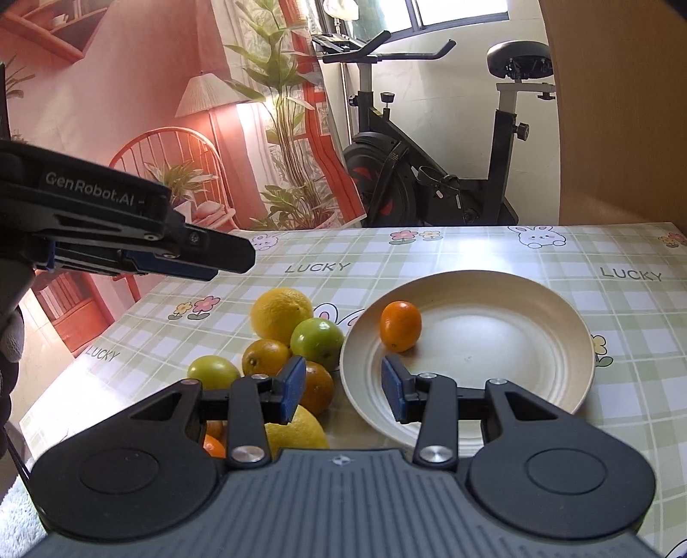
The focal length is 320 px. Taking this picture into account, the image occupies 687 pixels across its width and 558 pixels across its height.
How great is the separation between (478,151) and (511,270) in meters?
1.047

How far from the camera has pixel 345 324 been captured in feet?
1.004

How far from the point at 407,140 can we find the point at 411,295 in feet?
3.041

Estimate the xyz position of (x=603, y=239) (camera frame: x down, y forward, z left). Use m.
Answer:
(-0.059, 0.320, -0.350)

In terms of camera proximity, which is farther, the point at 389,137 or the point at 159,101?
the point at 389,137

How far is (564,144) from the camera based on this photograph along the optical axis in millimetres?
422

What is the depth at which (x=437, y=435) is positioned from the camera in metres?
0.063

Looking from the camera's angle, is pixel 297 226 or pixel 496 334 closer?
pixel 496 334

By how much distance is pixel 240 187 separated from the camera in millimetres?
989

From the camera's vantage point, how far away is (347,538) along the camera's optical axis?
36 mm

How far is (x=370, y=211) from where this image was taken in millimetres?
1305

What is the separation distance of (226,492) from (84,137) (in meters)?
0.954

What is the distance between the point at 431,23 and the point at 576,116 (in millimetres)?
1092

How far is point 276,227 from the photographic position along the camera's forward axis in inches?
42.47

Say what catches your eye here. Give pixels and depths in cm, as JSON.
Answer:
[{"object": "lemon", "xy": [281, 315], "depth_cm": 26.4}, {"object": "green apple", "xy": [316, 343], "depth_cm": 23.6}, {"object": "cream plate", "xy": [501, 343], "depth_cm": 22.9}]

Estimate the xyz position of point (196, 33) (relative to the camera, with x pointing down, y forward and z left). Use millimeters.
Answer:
(-767, 681, 444)

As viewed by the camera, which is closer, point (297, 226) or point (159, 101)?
point (159, 101)

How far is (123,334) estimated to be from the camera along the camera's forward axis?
38.2cm
